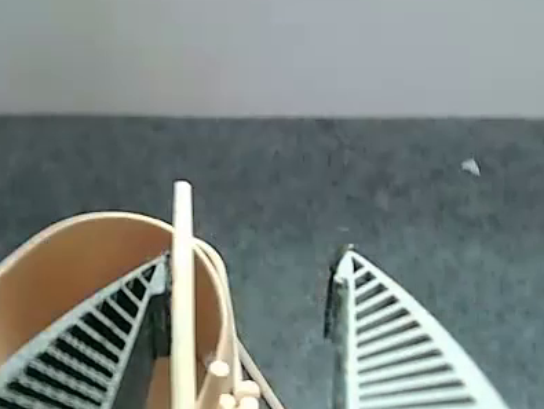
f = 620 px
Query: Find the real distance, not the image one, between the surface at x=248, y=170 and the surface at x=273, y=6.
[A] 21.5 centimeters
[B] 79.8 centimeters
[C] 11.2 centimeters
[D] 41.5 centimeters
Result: C
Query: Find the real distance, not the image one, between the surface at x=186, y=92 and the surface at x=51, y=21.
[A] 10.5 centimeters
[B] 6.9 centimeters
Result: A
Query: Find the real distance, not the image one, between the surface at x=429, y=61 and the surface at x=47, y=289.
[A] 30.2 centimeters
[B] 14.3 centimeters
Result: A
